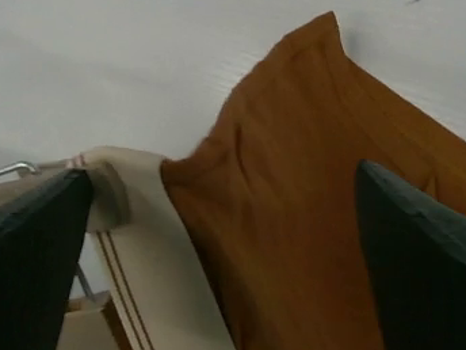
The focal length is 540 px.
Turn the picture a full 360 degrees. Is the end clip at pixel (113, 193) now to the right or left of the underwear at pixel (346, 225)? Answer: left
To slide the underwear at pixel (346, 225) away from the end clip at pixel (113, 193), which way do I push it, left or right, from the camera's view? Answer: right
